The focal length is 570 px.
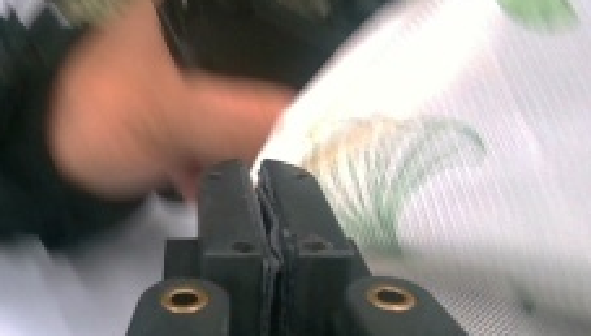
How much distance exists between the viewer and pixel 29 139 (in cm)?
19.4

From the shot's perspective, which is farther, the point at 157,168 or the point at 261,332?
the point at 157,168

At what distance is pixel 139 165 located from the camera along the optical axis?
0.568 feet

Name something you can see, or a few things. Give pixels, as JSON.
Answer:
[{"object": "cloth", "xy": [566, 173]}]

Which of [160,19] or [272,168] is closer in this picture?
[272,168]

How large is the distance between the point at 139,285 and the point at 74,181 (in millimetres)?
78

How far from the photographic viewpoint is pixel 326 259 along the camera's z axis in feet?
0.263

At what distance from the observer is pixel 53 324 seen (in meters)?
0.233

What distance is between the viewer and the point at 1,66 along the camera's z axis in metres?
0.187

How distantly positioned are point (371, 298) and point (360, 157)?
0.141 feet

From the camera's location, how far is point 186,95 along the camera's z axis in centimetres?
15.5

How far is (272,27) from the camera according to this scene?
0.150 metres

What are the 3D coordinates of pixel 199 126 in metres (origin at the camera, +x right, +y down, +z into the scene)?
(-0.027, -0.012, 0.155)

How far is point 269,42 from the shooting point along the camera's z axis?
0.499 feet

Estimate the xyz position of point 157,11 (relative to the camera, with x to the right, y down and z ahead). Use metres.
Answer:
(-0.040, -0.045, 0.159)

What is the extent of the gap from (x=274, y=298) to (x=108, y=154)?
4.20 inches

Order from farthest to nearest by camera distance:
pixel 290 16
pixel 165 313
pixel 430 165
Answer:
pixel 290 16, pixel 430 165, pixel 165 313

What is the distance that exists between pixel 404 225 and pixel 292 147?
0.032m
